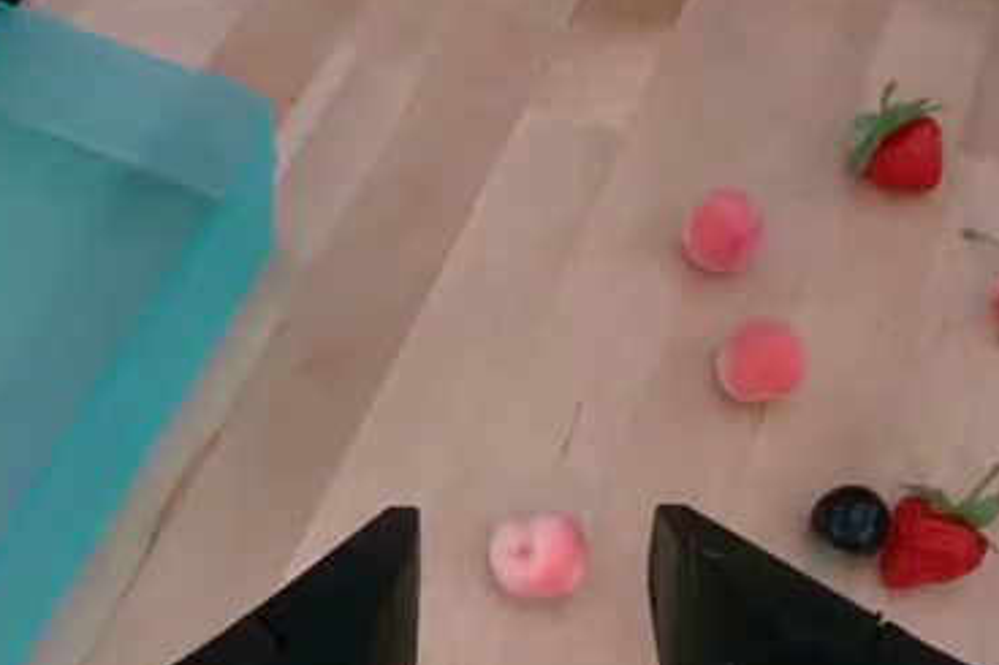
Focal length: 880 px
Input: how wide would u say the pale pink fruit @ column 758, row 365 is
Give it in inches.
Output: Looks like 1.3 inches.
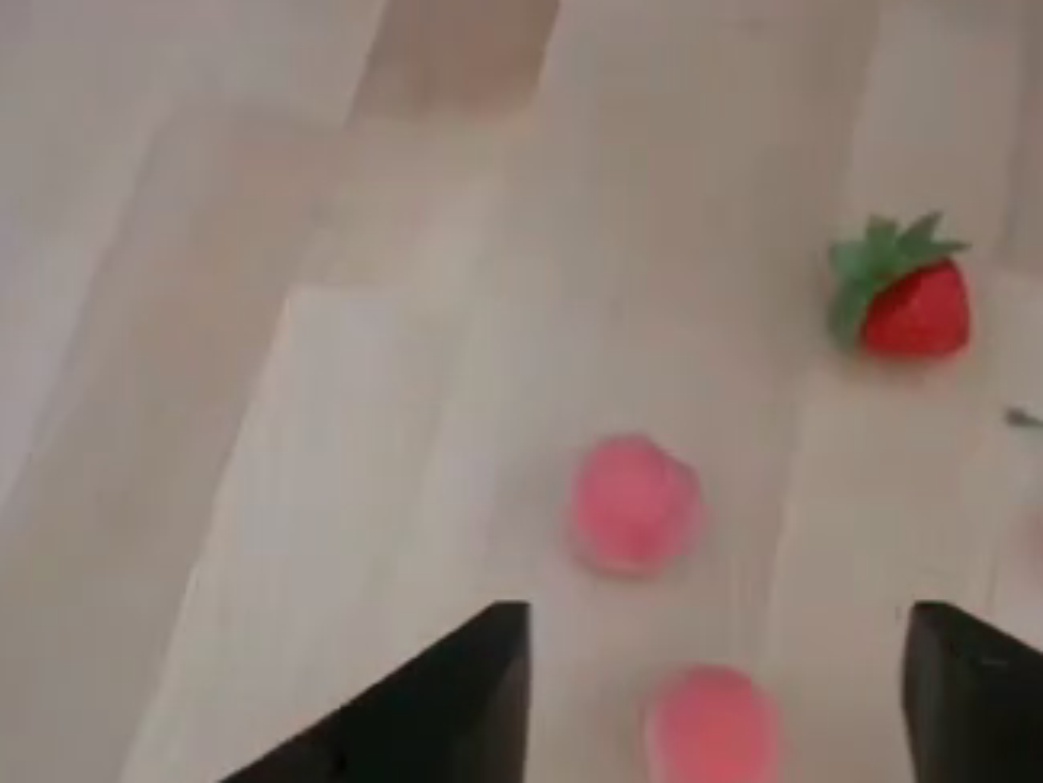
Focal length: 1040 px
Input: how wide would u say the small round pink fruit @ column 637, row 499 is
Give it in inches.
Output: Looks like 1.2 inches.
